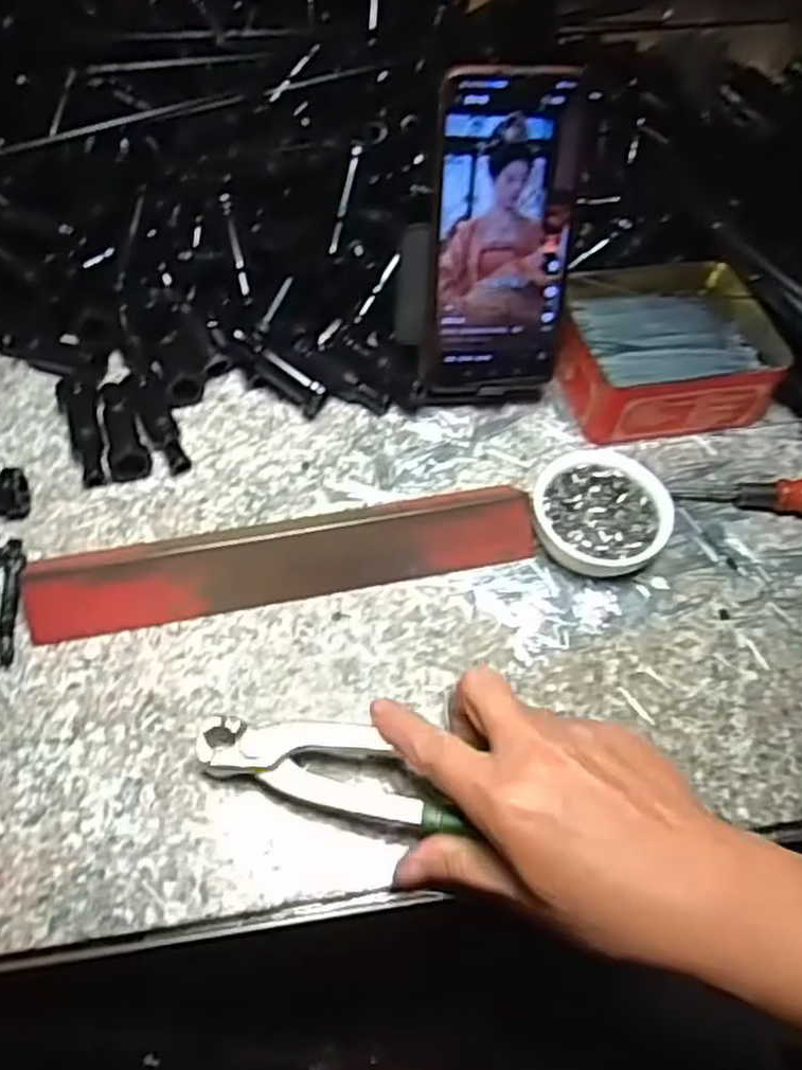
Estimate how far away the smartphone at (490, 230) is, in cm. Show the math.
Opposite edges: (514, 66), (488, 396)
Physical span across the line of sight ≈ 18.0 cm
Span in pixels = √((514 − 488)² + (396 − 66)²) = 331 px
Focal length ≈ 820 px
Depth = focal length × physical span / span in pixels = 820 × 18.0 / 331 = 44.6 cm
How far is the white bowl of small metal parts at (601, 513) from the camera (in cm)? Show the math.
Opposite edges: (530, 511), (675, 511)
Physical span across the line of sight ≈ 7.9 cm
Span in pixels = 675 − 530 = 145 px
Depth = focal length × physical span / span in pixels = 820 × 7.9 / 145 = 44.7 cm
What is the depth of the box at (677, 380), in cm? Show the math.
Opposite edges: (556, 359), (792, 357)
Physical span across the line of sight ≈ 14.7 cm
Span in pixels = √((792 − 556)² + (359 − 357)²) = 236 px
Depth = focal length × physical span / span in pixels = 820 × 14.7 / 236 = 51.1 cm
